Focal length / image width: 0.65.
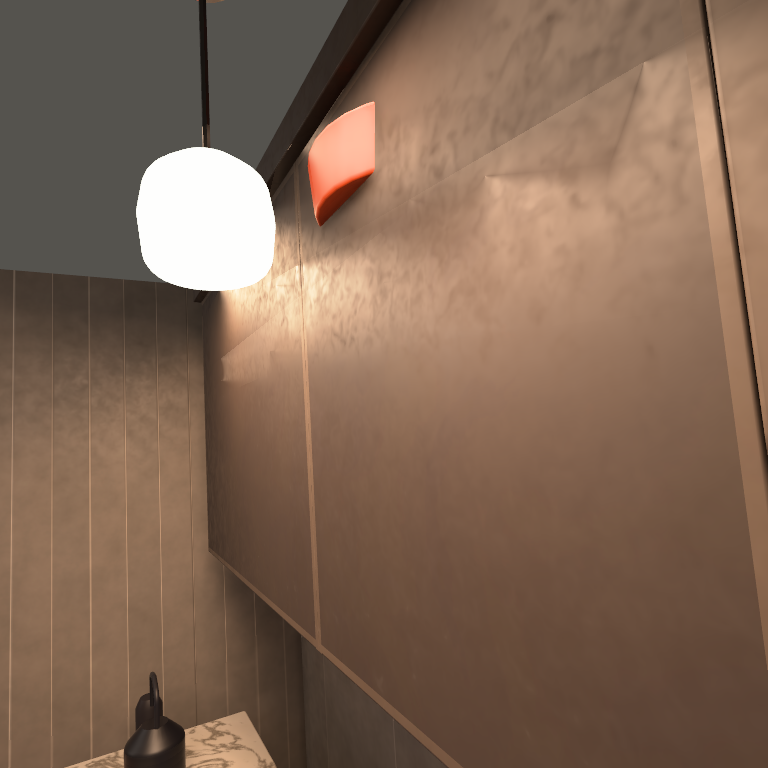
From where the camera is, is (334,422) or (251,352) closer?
(334,422)

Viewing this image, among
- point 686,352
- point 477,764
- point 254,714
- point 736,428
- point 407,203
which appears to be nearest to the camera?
point 736,428

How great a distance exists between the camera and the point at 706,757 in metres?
0.363

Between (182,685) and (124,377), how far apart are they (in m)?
1.330

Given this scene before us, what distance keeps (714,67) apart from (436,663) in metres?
0.674

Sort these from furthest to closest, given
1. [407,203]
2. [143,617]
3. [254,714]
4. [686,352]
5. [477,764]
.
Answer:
1. [254,714]
2. [143,617]
3. [407,203]
4. [477,764]
5. [686,352]

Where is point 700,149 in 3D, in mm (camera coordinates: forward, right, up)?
(364, 226, 168)

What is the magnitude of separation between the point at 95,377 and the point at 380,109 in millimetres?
1856

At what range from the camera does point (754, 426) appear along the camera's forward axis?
1.100 feet

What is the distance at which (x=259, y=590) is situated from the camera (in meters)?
1.391

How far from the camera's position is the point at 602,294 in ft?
1.431

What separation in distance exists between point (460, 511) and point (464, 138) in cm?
44.1

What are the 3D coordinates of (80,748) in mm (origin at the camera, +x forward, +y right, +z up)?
(1963, -1169, -1404)

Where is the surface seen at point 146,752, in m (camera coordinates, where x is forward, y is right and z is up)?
(1.551, -0.723, -1.121)

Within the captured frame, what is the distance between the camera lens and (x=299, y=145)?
106.0cm

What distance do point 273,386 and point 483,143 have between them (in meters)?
0.843

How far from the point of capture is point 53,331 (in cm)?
208.2

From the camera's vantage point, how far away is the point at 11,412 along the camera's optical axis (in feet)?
6.506

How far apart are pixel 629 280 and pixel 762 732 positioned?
0.325 m

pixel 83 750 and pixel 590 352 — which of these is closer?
pixel 590 352

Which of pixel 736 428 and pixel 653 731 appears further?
pixel 653 731

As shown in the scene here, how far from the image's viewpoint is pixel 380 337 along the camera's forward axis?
0.782 metres

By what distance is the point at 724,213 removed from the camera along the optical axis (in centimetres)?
35.1
